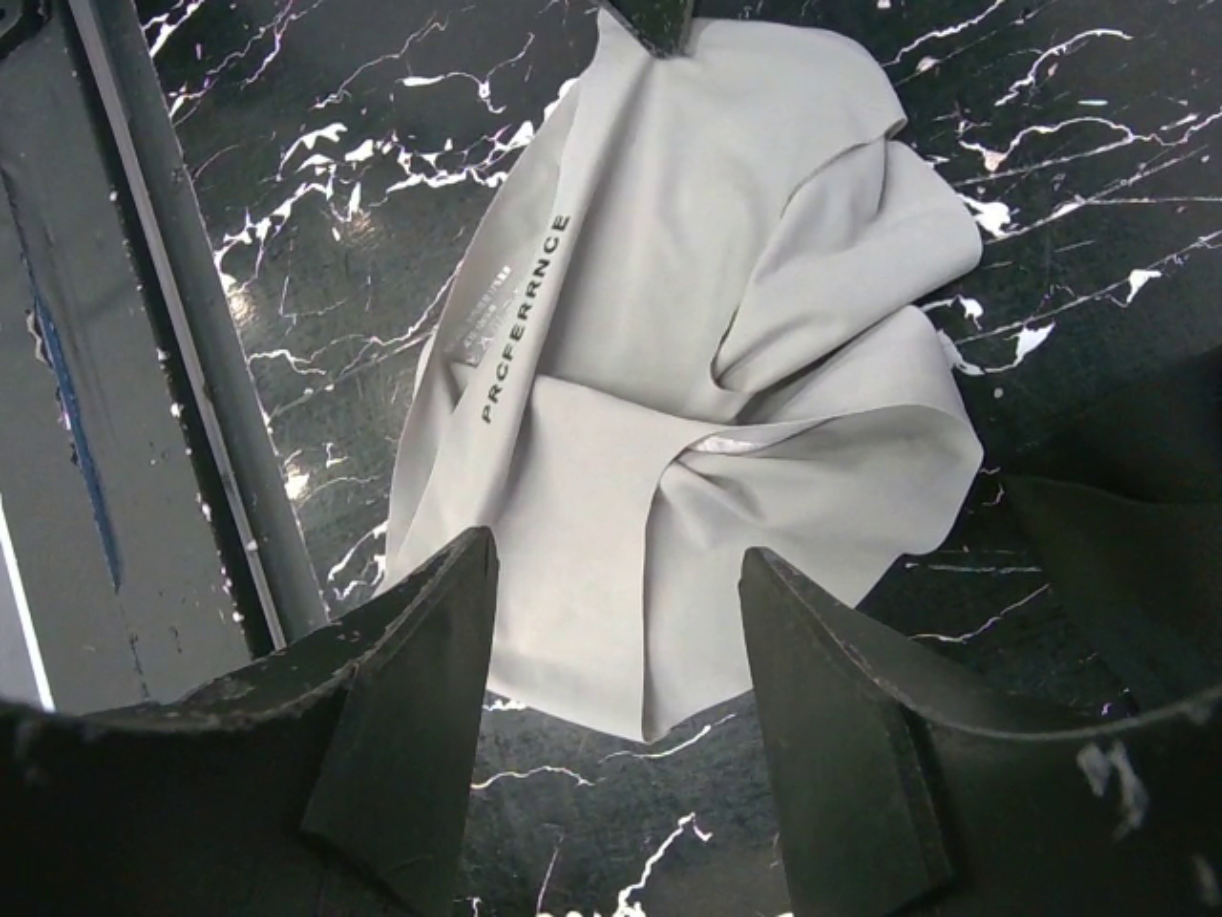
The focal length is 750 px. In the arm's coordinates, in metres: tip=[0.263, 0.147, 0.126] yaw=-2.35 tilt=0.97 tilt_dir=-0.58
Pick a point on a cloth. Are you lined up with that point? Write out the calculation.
Cloth: at (728, 186)
Where the gripper would land if lowered straight down: (710, 542)
Gap right in the picture ≈ 0.009 m
Gap up in the picture ≈ 0.124 m
Picture right, in the arm's axes = (cos(yaw), sin(yaw)) = (cos(-2.35), sin(-2.35)) = (-0.703, -0.711)
Picture up, in the arm's axes = (-sin(yaw), cos(yaw)) = (0.711, -0.703)
Move = gap right × picture right + gap up × picture up = 0.009 × (-0.703, -0.711) + 0.124 × (0.711, -0.703) = (0.082, -0.094) m
Target = tip + move = (0.263, 0.147) + (0.082, -0.094) = (0.345, 0.053) m
Distance to move = √(0.082² + (-0.094)²) = 0.125 m
Lined up (within 0.02 m)? 0.125 ≥ 0.02, so no
